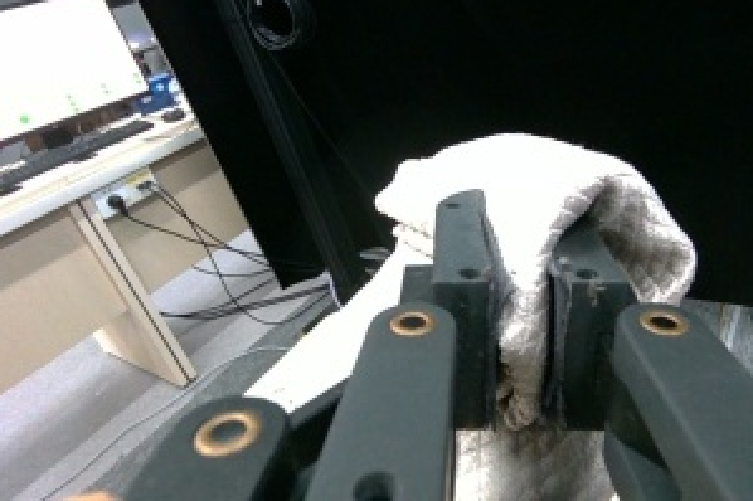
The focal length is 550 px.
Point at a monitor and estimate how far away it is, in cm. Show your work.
Pixel: (31, 64)
Edge pixels: (0, 9), (40, 128)
Size in pixels = sqrt((40 - 0)^2 + (128 - 9)^2) = 126 px
Physical size: about 35.0 cm
Distance = focal length * physical size / size in pixels = 550 * 35.0 / 126 = 152.8 cm
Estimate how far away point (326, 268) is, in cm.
175.2
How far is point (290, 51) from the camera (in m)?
1.42
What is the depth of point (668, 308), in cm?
7.3
